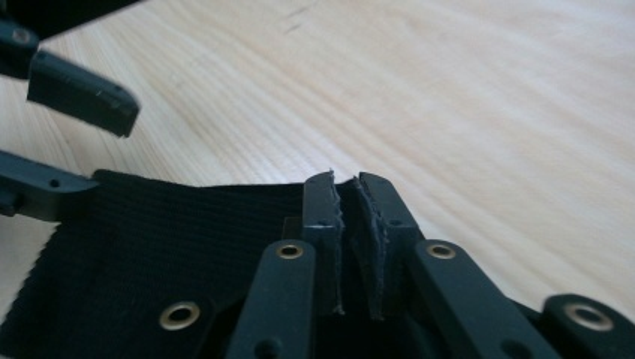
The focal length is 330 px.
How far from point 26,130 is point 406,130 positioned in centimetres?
25.4

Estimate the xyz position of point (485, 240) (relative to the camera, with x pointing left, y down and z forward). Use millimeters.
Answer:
(-72, 26, 138)

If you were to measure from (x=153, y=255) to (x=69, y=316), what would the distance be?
0.113 feet

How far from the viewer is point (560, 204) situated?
0.471 ft

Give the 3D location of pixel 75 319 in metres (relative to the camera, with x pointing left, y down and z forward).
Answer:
(0.089, 0.052, 0.119)

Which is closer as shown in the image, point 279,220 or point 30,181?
point 30,181

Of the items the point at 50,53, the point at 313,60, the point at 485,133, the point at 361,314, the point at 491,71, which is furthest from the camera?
the point at 313,60

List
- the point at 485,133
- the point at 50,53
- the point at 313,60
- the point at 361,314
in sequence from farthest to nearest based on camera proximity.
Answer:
the point at 313,60 → the point at 485,133 → the point at 50,53 → the point at 361,314

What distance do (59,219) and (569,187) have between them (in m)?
0.210

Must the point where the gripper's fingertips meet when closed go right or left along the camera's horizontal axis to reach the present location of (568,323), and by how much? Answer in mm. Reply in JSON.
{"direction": "right", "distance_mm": 32}

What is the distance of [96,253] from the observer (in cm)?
13.8

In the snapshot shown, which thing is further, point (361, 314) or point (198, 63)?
point (198, 63)

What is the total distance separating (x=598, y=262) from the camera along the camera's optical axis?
5.00 inches

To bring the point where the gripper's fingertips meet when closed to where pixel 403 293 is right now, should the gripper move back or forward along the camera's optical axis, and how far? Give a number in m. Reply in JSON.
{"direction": "back", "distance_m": 0.034}

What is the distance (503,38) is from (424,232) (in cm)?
16.6

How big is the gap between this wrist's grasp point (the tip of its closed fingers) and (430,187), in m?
0.064

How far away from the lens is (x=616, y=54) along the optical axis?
19.8cm

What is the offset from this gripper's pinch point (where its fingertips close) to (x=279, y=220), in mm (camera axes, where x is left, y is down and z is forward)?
(26, 12, 37)

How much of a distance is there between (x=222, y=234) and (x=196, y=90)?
125mm

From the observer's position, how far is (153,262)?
0.138 m

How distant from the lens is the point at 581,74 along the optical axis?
19.2 centimetres

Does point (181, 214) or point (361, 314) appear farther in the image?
point (181, 214)

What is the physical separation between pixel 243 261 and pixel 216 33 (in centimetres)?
21.5

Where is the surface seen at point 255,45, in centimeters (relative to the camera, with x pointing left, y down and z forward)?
(4.8, -10.5, 25.4)

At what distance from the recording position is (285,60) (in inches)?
9.32

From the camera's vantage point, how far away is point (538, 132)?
17.0 centimetres

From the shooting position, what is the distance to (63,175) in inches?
4.25
